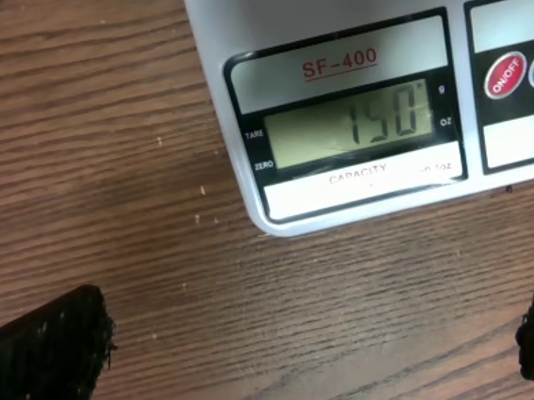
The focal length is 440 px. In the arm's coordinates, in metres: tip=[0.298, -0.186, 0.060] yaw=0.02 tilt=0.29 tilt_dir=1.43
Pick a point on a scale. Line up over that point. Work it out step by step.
Scale: pixel (425, 79)
Going straight down, the gripper lands at: (315, 230)
Offset right in the picture ~ 0.034 m
Offset up in the picture ~ 0.051 m
Picture right, in the arm's axes = (cos(yaw), sin(yaw)) = (cos(0.02), sin(0.02)) = (1.000, 0.020)
Picture up, in the arm's axes = (-sin(yaw), cos(yaw)) = (-0.020, 1.000)
Move = offset right * picture right + offset up * picture up = 0.034 * (1.000, 0.020) + 0.051 * (-0.020, 1.000) = (0.033, 0.052) m
Target = tip + move = (0.298, -0.186) + (0.033, 0.052) = (0.331, -0.134) m
Distance to move = sqrt(0.033**2 + 0.052**2) = 0.062 m
Lined up before the move (within 0.02 m)? 0.062 >= 0.02, so no
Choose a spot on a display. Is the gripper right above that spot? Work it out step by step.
Display: pixel (374, 119)
Going straight down, the gripper lands at: (315, 230)
Offset right in the picture ~ 0.018 m
Offset up in the picture ~ 0.039 m
Picture right, in the arm's axes = (cos(yaw), sin(yaw)) = (cos(0.02), sin(0.02)) = (1.000, 0.020)
Picture up, in the arm's axes = (-sin(yaw), cos(yaw)) = (-0.020, 1.000)
Move = offset right * picture right + offset up * picture up = 0.018 * (1.000, 0.020) + 0.039 * (-0.020, 1.000) = (0.017, 0.039) m
Target = tip + move = (0.298, -0.186) + (0.017, 0.039) = (0.315, -0.147) m
Distance to move = sqrt(0.017**2 + 0.039**2) = 0.043 m
Lined up (within 0.02 m)? 0.043 >= 0.02, so no
